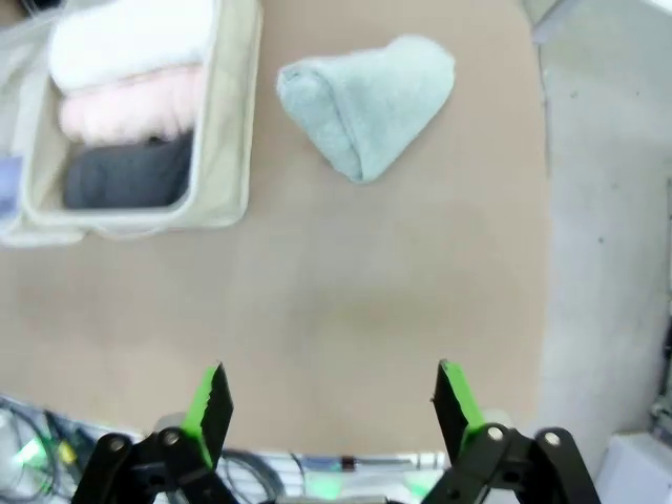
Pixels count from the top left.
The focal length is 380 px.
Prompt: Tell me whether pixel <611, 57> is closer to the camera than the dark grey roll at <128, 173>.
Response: No

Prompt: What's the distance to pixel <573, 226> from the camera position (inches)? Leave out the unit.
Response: 50.8

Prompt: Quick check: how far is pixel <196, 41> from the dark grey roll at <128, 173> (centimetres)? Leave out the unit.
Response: 14.9

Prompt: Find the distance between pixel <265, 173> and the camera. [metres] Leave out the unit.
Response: 0.418

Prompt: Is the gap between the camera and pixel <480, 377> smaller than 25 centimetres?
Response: No

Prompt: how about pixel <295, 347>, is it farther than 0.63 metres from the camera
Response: No

